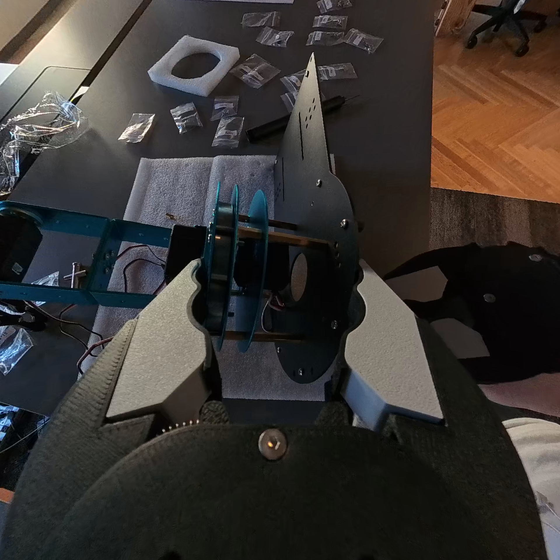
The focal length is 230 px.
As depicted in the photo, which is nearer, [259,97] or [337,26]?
[259,97]

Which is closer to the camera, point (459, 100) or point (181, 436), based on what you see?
point (181, 436)

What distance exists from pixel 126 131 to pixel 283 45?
31.7 cm

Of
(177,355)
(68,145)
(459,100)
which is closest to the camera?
(177,355)

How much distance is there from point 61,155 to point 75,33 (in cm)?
34.5

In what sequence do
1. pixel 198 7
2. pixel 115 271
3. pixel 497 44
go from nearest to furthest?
1. pixel 115 271
2. pixel 198 7
3. pixel 497 44

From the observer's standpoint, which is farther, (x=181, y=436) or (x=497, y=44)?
(x=497, y=44)

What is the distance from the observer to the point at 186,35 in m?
0.44

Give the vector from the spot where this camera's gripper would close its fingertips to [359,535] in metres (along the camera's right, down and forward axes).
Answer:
(0.014, 0.057, -0.114)

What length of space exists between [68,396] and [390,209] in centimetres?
33.0

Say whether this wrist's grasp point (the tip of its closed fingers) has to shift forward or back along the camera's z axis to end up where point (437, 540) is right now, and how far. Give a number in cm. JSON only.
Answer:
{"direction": "back", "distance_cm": 11.4}

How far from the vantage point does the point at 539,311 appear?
13.7 cm

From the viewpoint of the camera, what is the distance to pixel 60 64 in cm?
44.7

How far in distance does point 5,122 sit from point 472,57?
3.07 metres

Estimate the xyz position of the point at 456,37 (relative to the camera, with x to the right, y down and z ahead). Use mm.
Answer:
(1556, -2140, 2070)

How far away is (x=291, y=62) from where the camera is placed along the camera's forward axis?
409 millimetres

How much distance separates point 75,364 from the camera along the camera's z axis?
0.831 ft

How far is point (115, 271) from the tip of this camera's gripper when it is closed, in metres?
0.24

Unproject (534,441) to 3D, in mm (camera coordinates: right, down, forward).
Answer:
(238, 152, 220)

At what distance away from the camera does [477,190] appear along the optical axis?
153.0cm

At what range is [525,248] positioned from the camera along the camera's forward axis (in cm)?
15.5

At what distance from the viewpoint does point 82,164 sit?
0.35 m

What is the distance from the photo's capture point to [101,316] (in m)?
0.27

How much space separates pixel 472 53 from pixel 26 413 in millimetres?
3978

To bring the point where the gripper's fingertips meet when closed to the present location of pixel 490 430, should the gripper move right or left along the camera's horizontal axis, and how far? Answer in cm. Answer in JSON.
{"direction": "right", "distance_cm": 5.0}

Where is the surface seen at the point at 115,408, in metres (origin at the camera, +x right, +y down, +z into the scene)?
(-0.042, 0.033, 0.061)

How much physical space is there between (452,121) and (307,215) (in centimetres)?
230.6
